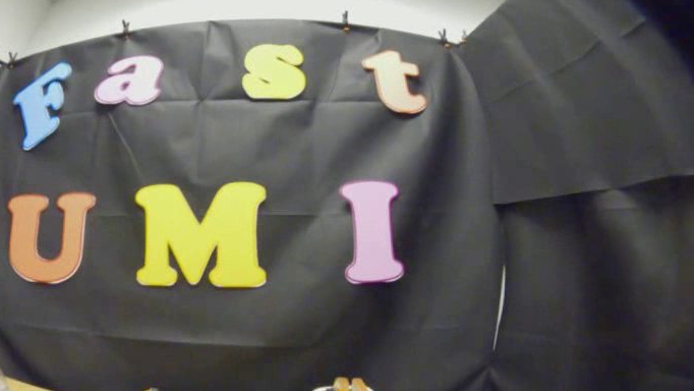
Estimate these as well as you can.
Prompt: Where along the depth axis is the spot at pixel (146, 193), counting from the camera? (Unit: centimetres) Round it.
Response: 75 centimetres

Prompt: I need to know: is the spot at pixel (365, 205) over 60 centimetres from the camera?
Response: Yes

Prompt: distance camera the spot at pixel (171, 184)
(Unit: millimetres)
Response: 771 millimetres

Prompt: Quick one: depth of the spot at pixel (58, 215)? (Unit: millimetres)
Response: 658 millimetres

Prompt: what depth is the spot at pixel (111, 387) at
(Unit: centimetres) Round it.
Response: 55 centimetres

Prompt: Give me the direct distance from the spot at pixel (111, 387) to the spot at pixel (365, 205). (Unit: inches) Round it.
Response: 35 inches

